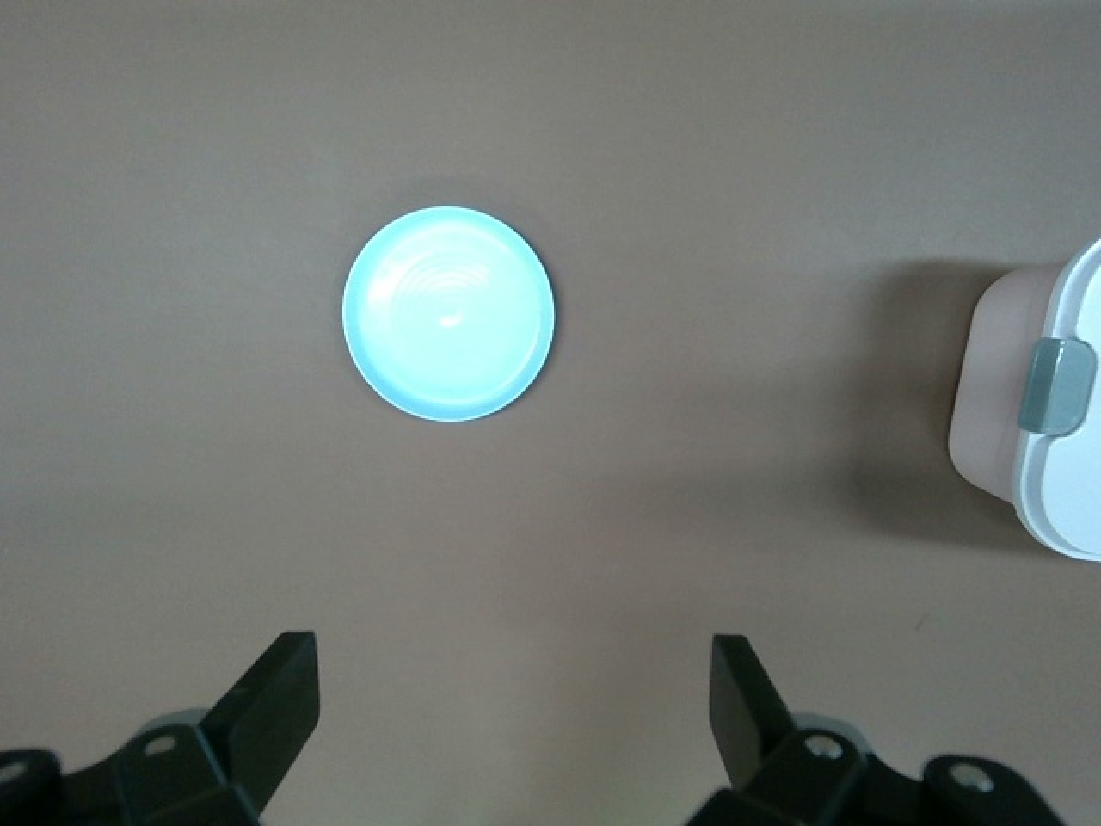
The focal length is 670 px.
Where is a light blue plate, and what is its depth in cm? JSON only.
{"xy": [449, 302], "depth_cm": 59.2}
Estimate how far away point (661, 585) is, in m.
0.63
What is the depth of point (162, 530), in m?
0.63
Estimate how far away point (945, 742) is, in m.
0.65
